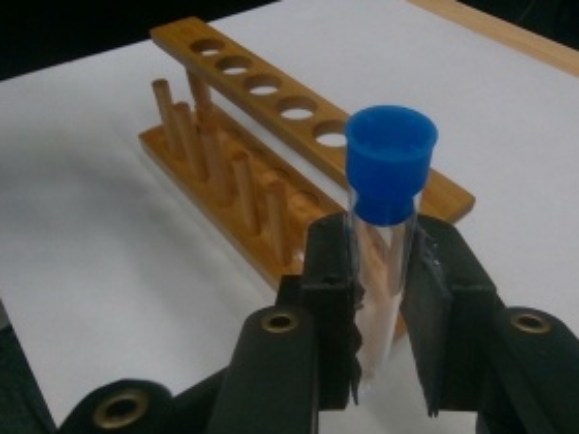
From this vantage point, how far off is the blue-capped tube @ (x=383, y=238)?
~78 mm.
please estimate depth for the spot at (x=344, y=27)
~505 mm.
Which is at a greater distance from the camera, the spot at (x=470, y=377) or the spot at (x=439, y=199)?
The spot at (x=439, y=199).
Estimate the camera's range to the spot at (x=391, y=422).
~209 mm.
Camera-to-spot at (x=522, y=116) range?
~377 mm.
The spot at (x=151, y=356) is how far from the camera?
~241 mm.
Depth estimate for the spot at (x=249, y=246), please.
~271 mm.
